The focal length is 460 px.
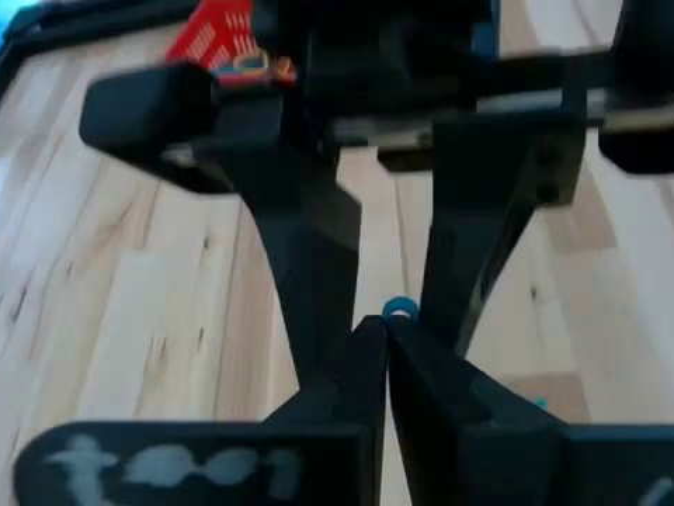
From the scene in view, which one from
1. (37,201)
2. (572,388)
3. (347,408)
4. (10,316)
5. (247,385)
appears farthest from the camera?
(37,201)

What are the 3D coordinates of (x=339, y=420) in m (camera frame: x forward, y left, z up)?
(0.060, 0.000, -0.022)

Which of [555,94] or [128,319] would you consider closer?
[555,94]

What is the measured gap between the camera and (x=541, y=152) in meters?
0.097

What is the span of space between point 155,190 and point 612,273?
1.150 feet

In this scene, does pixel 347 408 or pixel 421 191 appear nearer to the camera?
pixel 347 408

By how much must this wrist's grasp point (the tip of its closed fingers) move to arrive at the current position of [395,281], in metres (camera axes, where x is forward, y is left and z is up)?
(0.187, -0.025, 0.002)

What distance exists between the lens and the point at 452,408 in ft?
0.209

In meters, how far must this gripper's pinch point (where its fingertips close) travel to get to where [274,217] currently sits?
0.044

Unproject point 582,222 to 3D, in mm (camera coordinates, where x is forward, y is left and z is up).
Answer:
(288, -158, 19)

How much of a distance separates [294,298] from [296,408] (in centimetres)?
5.8

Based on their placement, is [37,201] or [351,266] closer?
[351,266]

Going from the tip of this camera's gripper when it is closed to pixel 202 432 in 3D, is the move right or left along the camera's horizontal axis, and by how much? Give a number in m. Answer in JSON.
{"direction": "left", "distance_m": 0.024}

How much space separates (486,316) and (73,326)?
0.953 ft

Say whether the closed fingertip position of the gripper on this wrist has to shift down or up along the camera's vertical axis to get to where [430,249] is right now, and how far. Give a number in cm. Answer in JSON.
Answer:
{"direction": "up", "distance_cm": 2.1}

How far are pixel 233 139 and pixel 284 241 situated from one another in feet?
0.097

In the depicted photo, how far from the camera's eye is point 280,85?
123 millimetres

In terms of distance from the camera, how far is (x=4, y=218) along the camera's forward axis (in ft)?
1.371

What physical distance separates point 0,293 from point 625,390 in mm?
445

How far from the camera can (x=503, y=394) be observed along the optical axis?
6.7 cm

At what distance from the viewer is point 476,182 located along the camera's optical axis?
0.326 feet

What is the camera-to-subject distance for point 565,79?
104 millimetres

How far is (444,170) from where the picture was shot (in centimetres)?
10.1

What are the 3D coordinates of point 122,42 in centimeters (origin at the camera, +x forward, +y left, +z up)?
(54.4, 25.3, 24.9)

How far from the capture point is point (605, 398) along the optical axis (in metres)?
0.231

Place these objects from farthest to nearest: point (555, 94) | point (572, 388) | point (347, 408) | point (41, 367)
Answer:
point (41, 367) > point (572, 388) > point (555, 94) > point (347, 408)

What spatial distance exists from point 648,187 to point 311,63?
0.272 m
